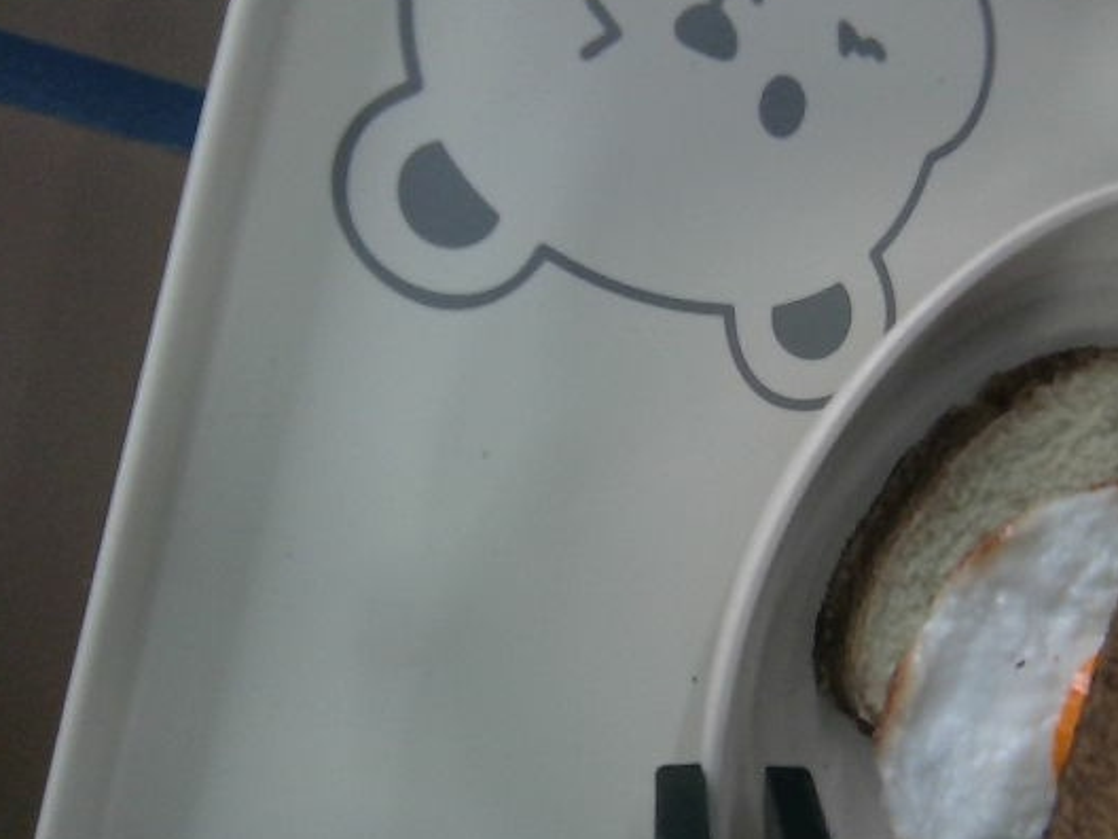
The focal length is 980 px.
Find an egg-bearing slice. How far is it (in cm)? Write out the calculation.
Location: (979, 693)
Edges: (909, 652), (1062, 709)
Span in the image = sqrt((1062 - 909)**2 + (709 - 652)**2) = 163 px
Physical span ~ 2.8 cm
Distance = focal length * physical span / span in the image = 980 * 2.8 / 163 = 16.8 cm
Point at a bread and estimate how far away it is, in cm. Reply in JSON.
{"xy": [1068, 422], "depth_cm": 17.5}
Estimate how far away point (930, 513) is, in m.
0.18
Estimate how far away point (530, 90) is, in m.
0.16
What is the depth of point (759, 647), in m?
0.18
